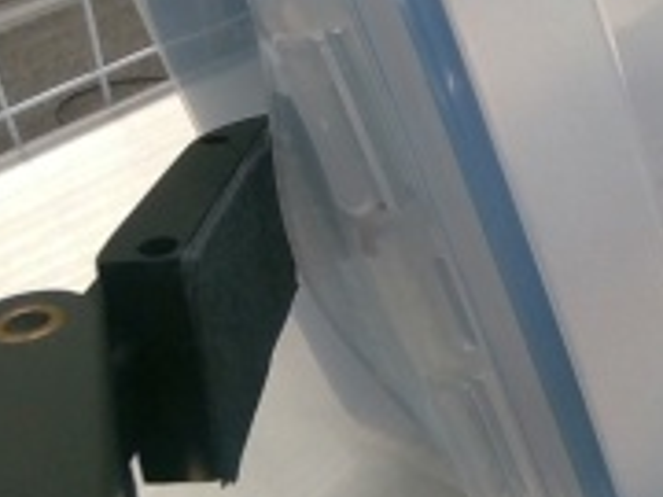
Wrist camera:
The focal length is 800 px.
What depth does the camera see the container at (591,127) at?
The camera's distance to the container at (591,127) comes out to 0.126 metres.
please estimate depth for the surface at (447,82)
The surface at (447,82) is at a depth of 0.087 metres.
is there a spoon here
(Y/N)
N.
Are the camera and the surface at (68,336) more than 0.1 metres apart? (Y/N)
N.
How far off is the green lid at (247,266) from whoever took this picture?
No green lid in view, so I can't say.
